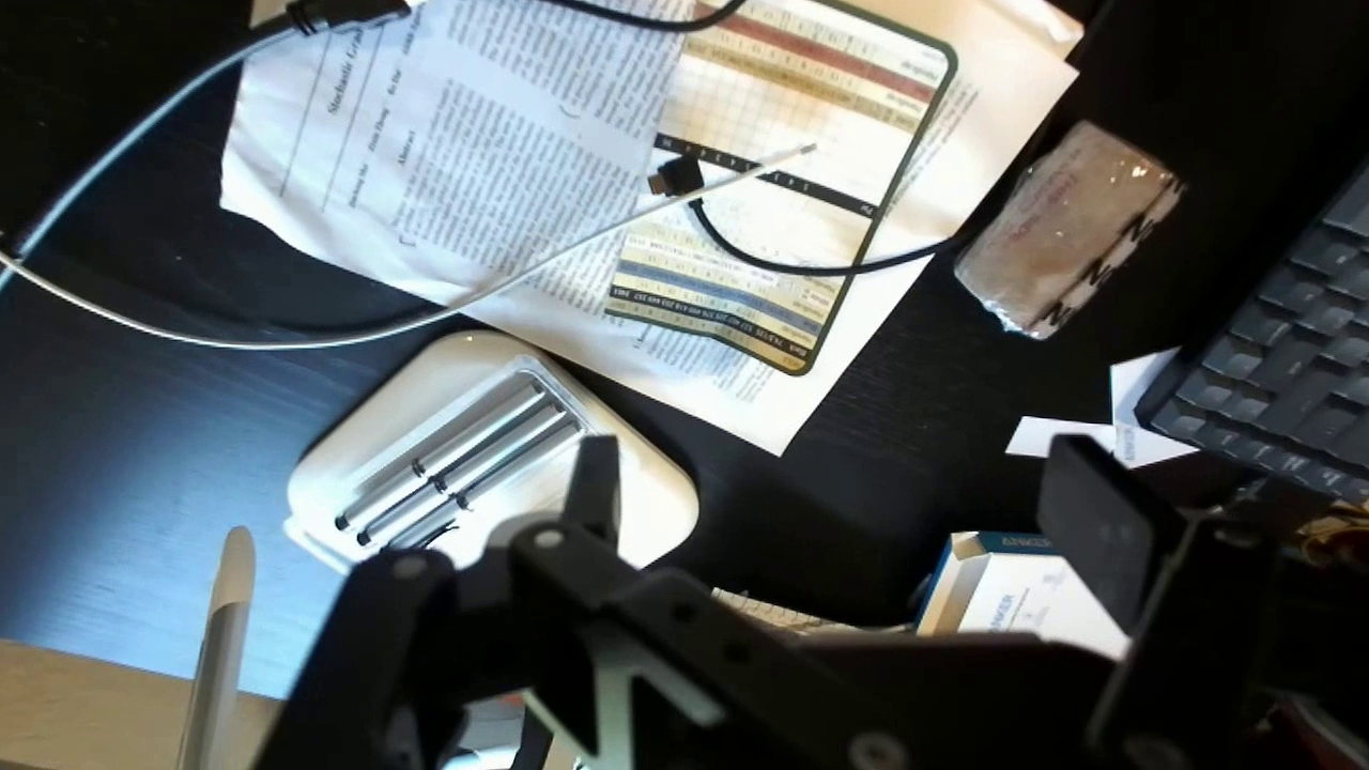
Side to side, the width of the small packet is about five centimetres.
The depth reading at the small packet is thirty centimetres.
